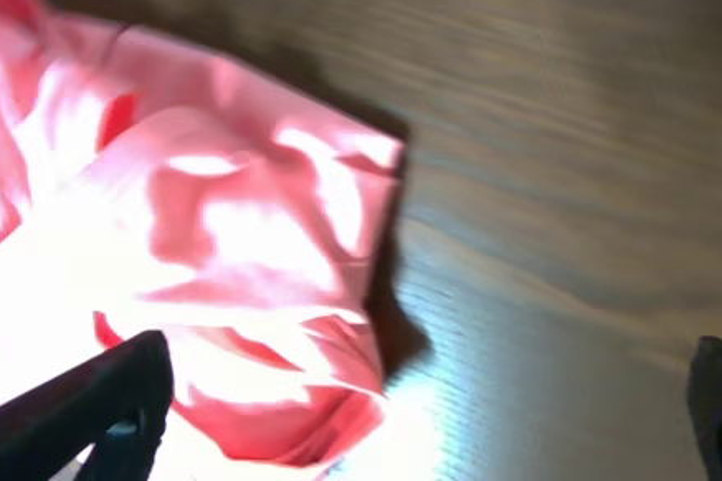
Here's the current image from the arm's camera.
is the pink cloth at (164, 194) more right than the gripper fingers

No.

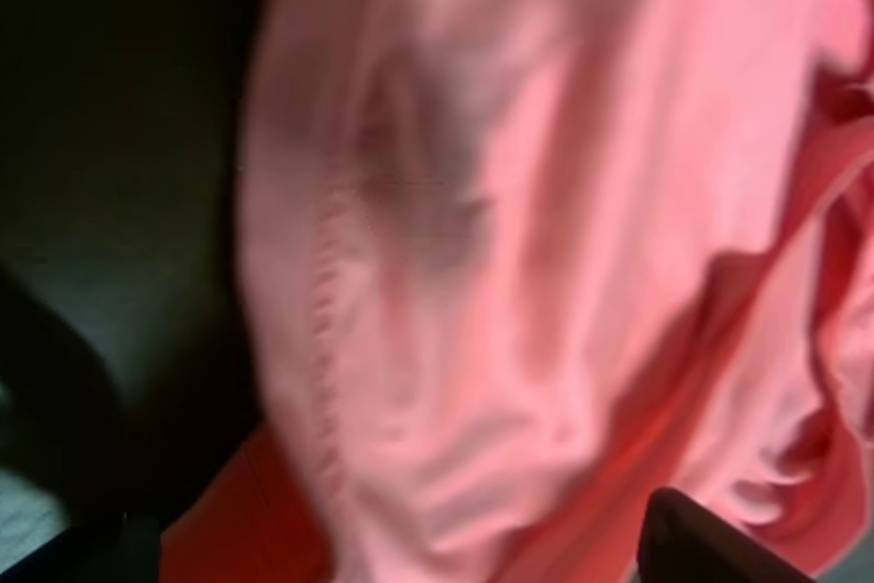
is the pink cloth at (652, 191) more right than the gripper fingers

Yes.

